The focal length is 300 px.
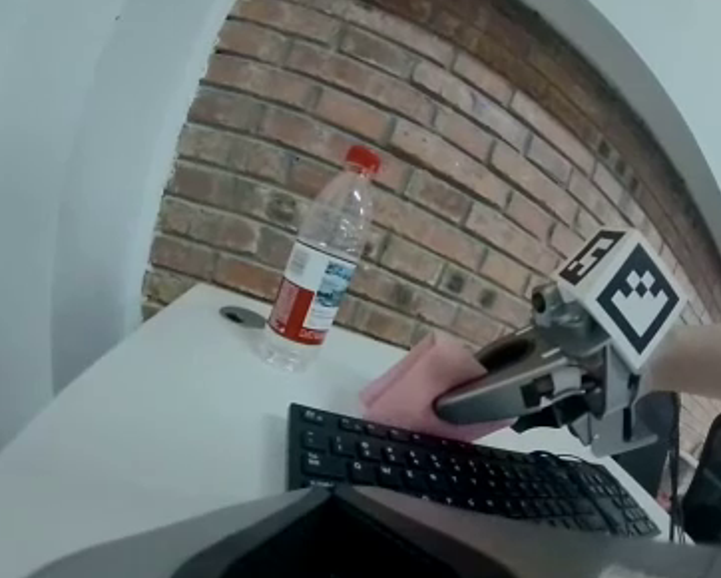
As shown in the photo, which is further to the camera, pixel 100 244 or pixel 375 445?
pixel 100 244

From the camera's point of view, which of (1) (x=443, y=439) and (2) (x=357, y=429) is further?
(1) (x=443, y=439)

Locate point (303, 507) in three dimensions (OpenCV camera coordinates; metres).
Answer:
(-0.017, 0.072, 0.081)

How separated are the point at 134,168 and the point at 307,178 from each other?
9.75 inches

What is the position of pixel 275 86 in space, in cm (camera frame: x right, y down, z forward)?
(-11.9, -31.2, 41.6)

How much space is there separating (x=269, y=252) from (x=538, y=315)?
14.91 inches

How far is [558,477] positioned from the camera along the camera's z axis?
0.779 ft

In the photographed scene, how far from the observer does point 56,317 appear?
24.7 cm

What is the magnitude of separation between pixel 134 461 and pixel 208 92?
495 mm

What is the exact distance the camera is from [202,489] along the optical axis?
0.399 feet

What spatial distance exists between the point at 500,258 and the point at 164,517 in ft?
1.980

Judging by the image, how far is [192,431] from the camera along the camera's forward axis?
15.7cm

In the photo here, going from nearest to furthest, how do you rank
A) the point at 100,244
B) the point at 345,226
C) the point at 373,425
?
the point at 373,425, the point at 345,226, the point at 100,244

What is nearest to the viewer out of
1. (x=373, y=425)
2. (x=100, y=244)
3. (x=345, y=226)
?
(x=373, y=425)

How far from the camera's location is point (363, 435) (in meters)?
0.190

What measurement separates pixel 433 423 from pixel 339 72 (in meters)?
0.498

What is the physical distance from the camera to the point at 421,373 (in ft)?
0.719

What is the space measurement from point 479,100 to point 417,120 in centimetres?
12.6

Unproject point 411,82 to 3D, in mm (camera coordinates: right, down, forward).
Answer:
(87, -336, 457)

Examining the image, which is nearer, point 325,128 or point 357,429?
point 357,429

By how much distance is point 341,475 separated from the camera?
146 mm

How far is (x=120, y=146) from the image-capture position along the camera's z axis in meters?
0.290

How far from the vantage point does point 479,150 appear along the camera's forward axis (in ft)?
1.655
